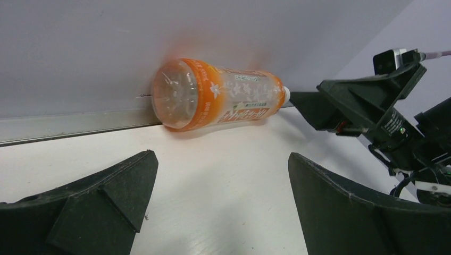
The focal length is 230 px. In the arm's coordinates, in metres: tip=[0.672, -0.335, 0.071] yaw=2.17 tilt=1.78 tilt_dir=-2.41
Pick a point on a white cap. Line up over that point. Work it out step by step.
White cap: pixel (287, 90)
Where the gripper would land: (184, 200)
Gap right in the picture ≈ 0.097 m
Gap up in the picture ≈ 0.187 m
Picture right, in the arm's axes = (cos(yaw), sin(yaw)) = (cos(2.17), sin(2.17)) = (-0.564, 0.826)
Picture up, in the arm's axes = (-sin(yaw), cos(yaw)) = (-0.826, -0.564)
Move = gap right × picture right + gap up × picture up = 0.097 × (-0.564, 0.826) + 0.187 × (-0.826, -0.564) = (-0.209, -0.025) m
New position = tip + move = (0.672, -0.335) + (-0.209, -0.025) = (0.463, -0.360) m
Length of the move = √((-0.209)² + (-0.025)²) = 0.210 m
Lined up already (within 0.02 m)? 0.210 ≥ 0.02, so no
